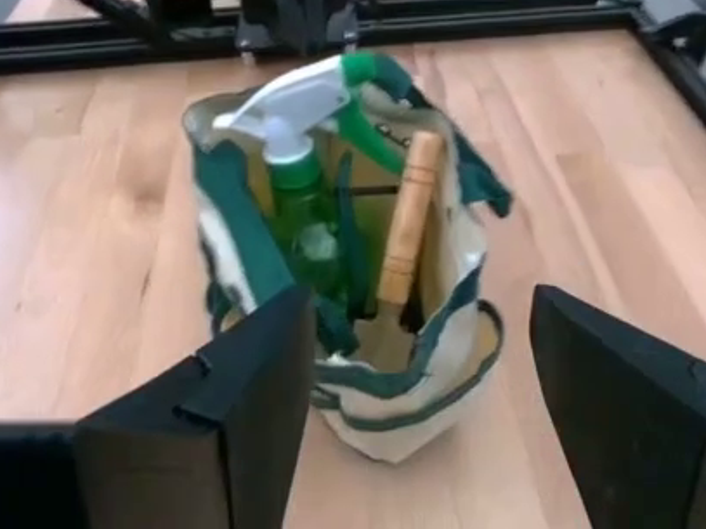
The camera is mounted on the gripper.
| the white-and-green spray bottle at (307,101) relative to gripper | Left by 5 cm, up by 1 cm, forward by 19 cm. |
| offset from gripper axis to the gardening bag at (389,404) | Left by 1 cm, down by 9 cm. |
| measured fingertip distance to the pale wooden handle at (420,167) | 19 cm. |
